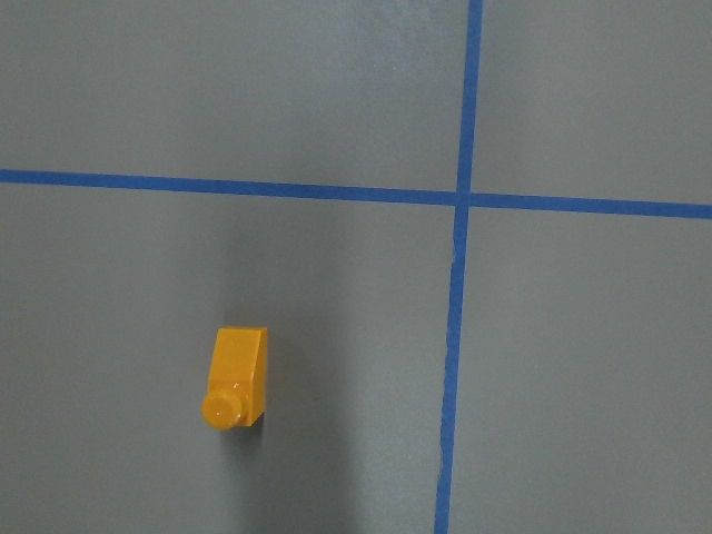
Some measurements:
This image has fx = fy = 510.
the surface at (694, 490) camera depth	36.4 cm.
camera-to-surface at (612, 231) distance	36.6 cm.
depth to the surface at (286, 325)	38.2 cm.
